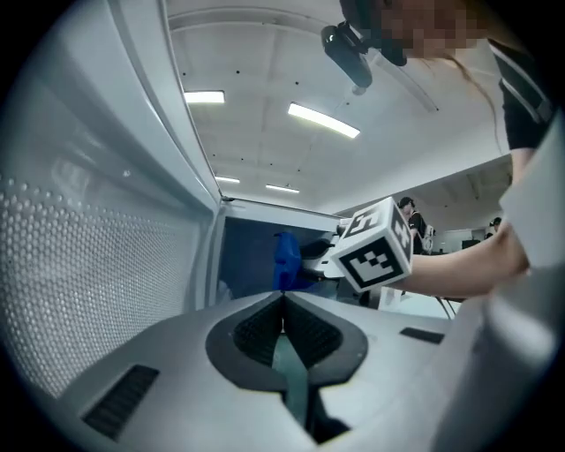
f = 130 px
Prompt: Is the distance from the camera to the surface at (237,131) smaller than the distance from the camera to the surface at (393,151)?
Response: nope

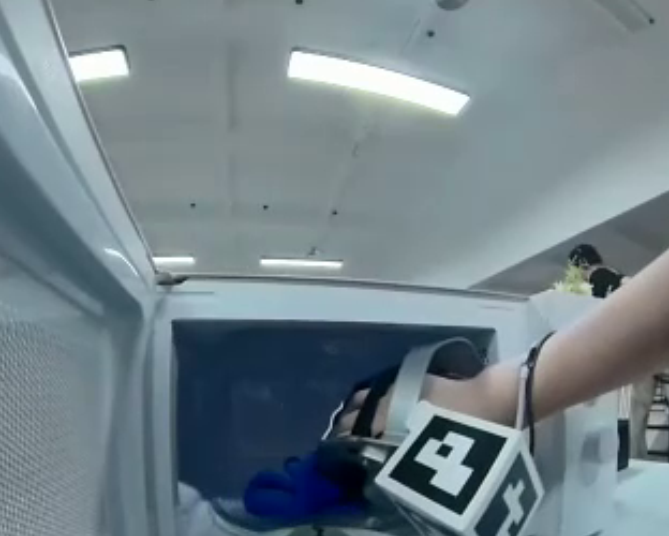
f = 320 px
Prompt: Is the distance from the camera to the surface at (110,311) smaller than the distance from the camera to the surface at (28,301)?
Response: nope

